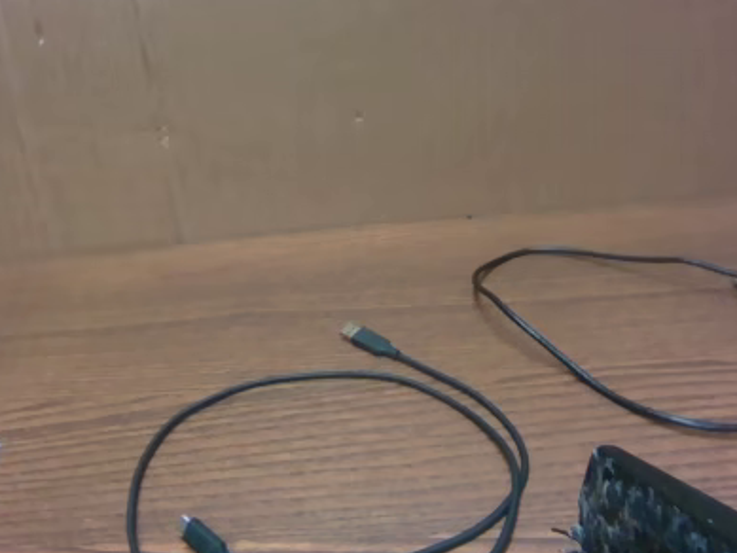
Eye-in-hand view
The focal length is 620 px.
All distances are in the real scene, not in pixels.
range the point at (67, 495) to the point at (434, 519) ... 20.4 centimetres
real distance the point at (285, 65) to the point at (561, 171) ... 28.5 centimetres
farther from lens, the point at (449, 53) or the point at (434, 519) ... the point at (449, 53)
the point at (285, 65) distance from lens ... 56.1 centimetres
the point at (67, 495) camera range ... 33.5 centimetres
